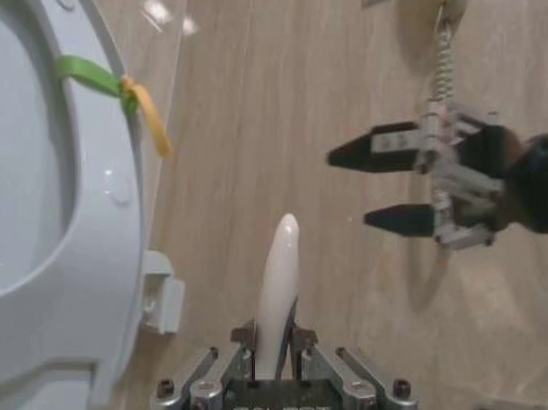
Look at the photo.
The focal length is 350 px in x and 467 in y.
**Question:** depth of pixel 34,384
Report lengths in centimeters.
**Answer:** Around 36.3 centimetres

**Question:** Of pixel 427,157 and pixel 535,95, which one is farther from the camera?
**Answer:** Pixel 535,95

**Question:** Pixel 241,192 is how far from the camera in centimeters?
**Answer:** Around 82.1 centimetres

